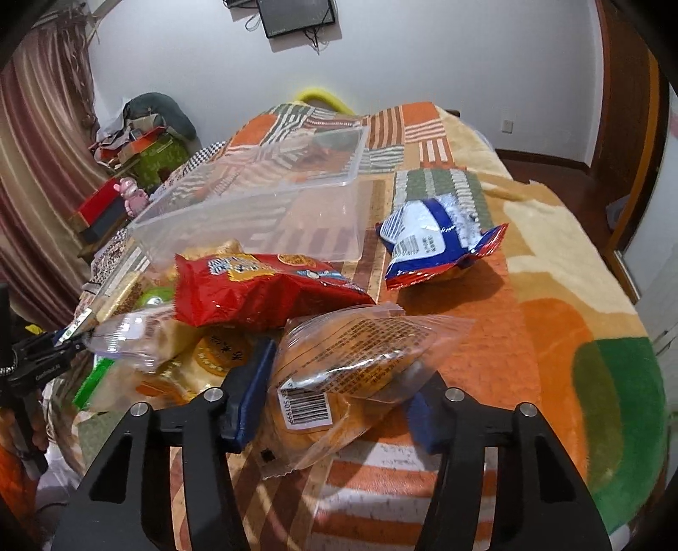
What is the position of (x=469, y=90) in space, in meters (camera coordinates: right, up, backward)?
(0.842, 1.163, -1.104)

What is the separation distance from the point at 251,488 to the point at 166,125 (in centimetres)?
196.0

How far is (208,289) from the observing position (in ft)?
0.373

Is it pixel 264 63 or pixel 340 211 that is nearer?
pixel 340 211

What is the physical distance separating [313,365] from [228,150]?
2.601 feet

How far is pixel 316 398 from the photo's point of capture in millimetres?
87

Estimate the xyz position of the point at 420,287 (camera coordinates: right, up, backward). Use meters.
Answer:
(0.062, -0.004, -0.175)

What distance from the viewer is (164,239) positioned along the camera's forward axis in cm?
22.8

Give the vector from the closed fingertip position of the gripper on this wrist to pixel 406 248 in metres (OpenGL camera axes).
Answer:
(0.043, 0.057, -0.021)

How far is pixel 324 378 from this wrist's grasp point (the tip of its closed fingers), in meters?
0.044

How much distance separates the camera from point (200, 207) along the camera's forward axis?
19.2 centimetres

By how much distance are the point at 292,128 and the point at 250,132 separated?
0.464ft

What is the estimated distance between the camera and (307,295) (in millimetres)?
129

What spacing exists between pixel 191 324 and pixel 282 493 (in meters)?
0.085

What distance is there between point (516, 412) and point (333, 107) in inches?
65.99

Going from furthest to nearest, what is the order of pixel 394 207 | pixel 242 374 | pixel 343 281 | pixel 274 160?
pixel 274 160
pixel 394 207
pixel 343 281
pixel 242 374

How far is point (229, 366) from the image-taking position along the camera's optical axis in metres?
0.106

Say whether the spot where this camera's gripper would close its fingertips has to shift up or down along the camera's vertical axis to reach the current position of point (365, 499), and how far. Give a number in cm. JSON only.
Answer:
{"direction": "down", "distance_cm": 5.3}

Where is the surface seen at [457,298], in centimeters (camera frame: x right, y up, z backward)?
(8.4, -1.1, -16.0)

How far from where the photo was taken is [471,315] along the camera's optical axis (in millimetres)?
147

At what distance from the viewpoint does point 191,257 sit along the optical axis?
21.3cm

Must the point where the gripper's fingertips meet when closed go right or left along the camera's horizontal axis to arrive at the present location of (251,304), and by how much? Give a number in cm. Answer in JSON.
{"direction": "left", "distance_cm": 3.7}

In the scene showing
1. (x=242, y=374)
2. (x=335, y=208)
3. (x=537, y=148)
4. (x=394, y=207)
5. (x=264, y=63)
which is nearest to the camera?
(x=242, y=374)

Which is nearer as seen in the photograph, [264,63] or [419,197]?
[419,197]

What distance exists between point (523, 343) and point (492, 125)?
1.814m

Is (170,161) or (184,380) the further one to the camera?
(170,161)

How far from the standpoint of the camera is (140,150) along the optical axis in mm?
1135
